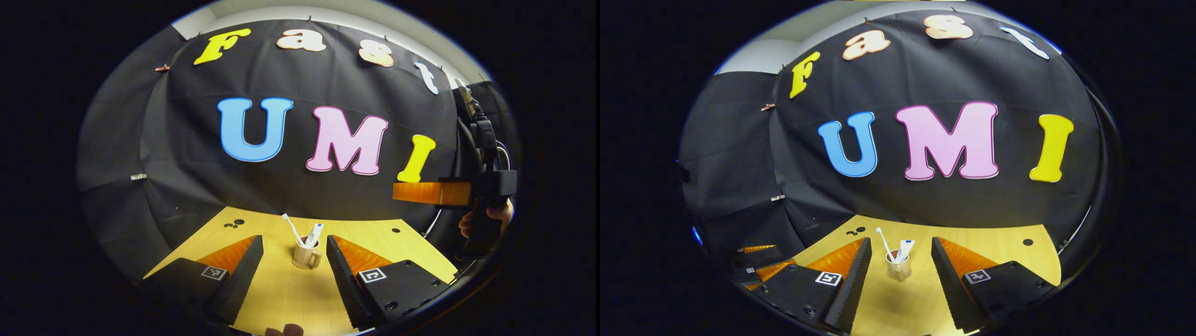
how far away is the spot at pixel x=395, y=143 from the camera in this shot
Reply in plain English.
Approximately 62.8 centimetres.
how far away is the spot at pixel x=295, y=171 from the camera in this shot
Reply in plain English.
Approximately 69.2 centimetres.
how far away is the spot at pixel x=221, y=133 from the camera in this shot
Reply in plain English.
Approximately 61.7 centimetres.
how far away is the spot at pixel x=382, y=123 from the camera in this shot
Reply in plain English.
Approximately 60.0 centimetres.
